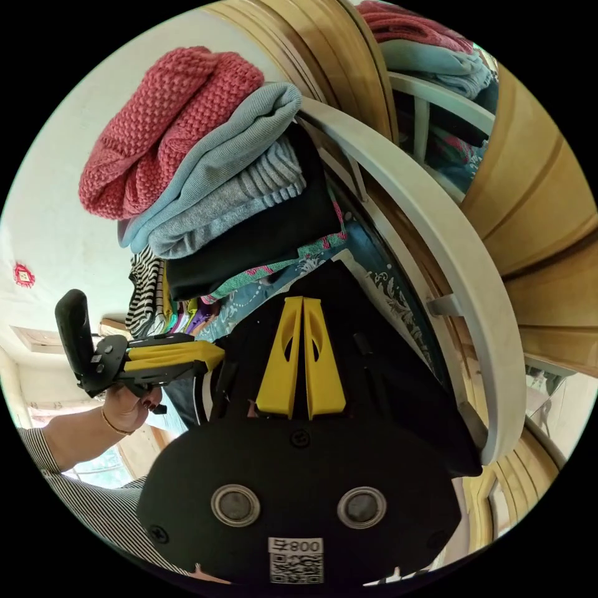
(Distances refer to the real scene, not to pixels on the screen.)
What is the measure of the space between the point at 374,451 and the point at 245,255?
8.60 inches

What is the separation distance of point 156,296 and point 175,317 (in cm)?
6.7

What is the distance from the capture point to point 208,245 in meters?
0.21

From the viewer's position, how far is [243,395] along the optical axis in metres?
0.06

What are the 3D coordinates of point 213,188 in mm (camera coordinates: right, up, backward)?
(-84, 113, -139)

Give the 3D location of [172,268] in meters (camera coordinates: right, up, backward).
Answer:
(-0.188, 0.052, -0.218)

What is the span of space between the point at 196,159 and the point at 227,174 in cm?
3.6

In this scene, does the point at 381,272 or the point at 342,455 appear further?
the point at 381,272

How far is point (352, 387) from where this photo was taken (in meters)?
0.07

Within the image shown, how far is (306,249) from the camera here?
0.23 meters

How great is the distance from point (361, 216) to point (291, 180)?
5.77 inches

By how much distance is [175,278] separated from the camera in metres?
0.22

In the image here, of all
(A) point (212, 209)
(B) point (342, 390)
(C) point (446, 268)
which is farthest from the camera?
(A) point (212, 209)

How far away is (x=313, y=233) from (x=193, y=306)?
331mm

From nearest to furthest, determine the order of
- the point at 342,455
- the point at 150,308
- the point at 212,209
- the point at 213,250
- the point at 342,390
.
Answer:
the point at 342,455 → the point at 342,390 → the point at 212,209 → the point at 213,250 → the point at 150,308

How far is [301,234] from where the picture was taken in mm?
191

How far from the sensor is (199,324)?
1.377ft

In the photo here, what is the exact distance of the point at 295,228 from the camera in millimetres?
191

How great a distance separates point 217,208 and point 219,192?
0.02 m

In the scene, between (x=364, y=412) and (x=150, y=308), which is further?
(x=150, y=308)

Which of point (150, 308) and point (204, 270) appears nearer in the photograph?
point (204, 270)

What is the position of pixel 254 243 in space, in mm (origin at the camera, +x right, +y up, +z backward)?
(-54, 73, -204)

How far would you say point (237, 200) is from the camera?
15.4 centimetres
